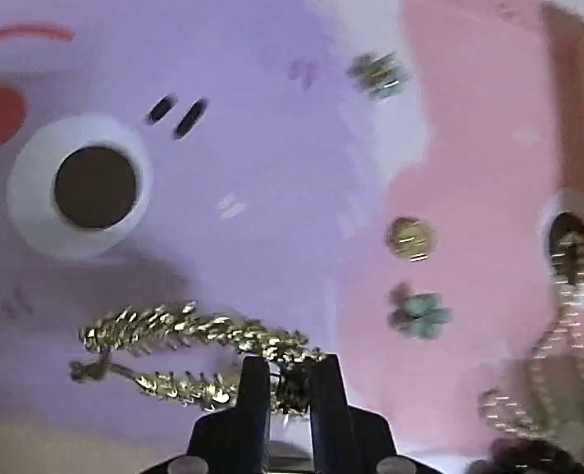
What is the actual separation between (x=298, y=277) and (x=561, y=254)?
0.479 feet

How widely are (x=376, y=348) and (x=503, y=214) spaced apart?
98mm

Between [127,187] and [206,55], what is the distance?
7.7 centimetres

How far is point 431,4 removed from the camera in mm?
269

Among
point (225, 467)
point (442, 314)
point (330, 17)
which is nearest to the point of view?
point (225, 467)

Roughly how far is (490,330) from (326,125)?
0.126m

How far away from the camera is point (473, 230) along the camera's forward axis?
0.239m

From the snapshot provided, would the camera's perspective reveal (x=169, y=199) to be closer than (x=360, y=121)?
Yes

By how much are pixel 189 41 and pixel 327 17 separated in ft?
0.245

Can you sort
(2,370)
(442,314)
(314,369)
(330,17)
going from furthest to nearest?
(330,17), (442,314), (2,370), (314,369)

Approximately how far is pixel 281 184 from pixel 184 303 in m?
0.068

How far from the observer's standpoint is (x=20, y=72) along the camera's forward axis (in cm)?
21.5

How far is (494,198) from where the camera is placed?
0.246 meters

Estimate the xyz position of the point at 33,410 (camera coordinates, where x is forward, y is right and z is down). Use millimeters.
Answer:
(184, -108, 73)

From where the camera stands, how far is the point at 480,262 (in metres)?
0.236

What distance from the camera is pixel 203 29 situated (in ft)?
0.778

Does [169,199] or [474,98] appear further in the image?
[474,98]

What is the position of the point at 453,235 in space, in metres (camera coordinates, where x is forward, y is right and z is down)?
(0.236, 0.078, -0.001)

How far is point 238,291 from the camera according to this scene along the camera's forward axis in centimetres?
21.2

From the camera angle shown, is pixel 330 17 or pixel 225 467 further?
pixel 330 17

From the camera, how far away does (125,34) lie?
9.02 inches

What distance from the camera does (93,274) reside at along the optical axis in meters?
0.202

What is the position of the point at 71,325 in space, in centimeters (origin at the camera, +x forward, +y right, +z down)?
(19.6, -9.2, 3.7)
